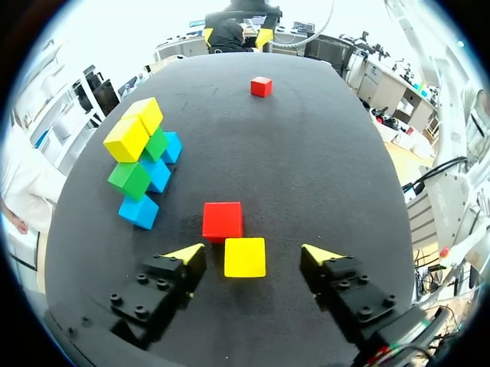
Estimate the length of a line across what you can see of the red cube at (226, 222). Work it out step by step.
Actual span ≈ 3.3 cm
Edges: (202, 222), (243, 222)
Span in pixels = 243 - 202 = 41 px
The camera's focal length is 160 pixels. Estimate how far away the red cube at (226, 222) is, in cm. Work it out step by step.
Distance from the camera = focal length × actual span / span in pixels = 160 × 3.3 / 41 = 12.9 cm
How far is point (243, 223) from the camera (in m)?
0.153
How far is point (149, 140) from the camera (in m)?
0.134
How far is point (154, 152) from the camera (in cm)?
14.5
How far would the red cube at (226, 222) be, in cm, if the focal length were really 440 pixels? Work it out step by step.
Distance from the camera = focal length × actual span / span in pixels = 440 × 3.3 / 41 = 35.4 cm
